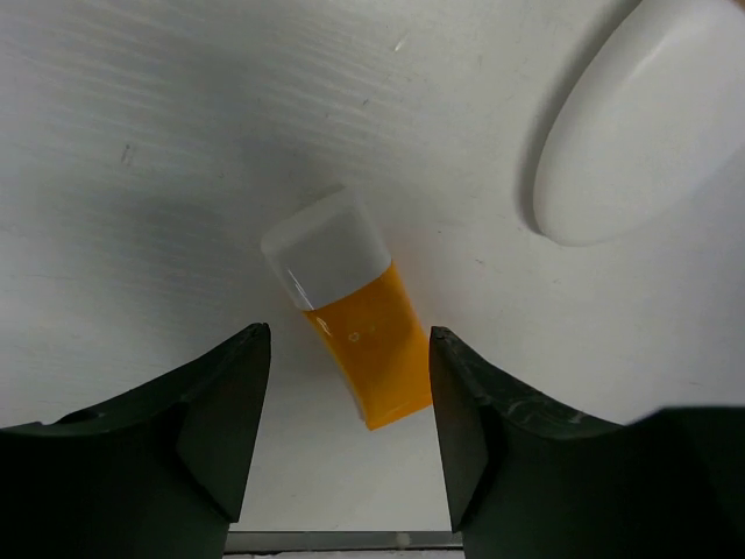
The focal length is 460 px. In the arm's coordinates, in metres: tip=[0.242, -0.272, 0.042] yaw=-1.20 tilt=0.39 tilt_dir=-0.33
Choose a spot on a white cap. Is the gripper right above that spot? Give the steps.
White cap: pixel (327, 250)
Going straight down, the gripper lands at: (338, 309)
Gap right in the image: about -0.002 m
Gap up in the image: about 0.021 m
Image right, in the arm's axes = (cos(yaw), sin(yaw)) = (cos(-1.20), sin(-1.20)) = (0.362, -0.932)
Image up, in the arm's axes = (-sin(yaw), cos(yaw)) = (0.932, 0.362)
Move = gap right * image right + gap up * image up = -0.002 * (0.362, -0.932) + 0.021 * (0.932, 0.362) = (0.019, 0.009) m
Goal = tip + move = (0.242, -0.272) + (0.019, 0.009) = (0.261, -0.263) m
Length of the move = sqrt(0.019^2 + 0.009^2) = 0.021 m
Lined up (within 0.02 m)? 0.021 >= 0.02, so no
